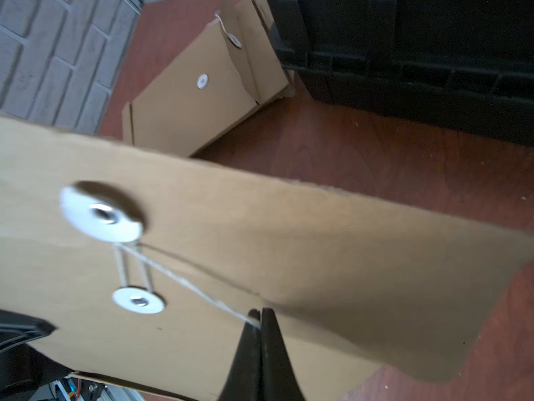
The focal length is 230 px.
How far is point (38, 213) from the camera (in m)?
0.076
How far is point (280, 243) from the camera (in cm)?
7.4
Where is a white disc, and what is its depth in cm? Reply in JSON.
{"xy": [136, 300], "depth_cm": 11.3}
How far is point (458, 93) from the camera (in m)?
0.172
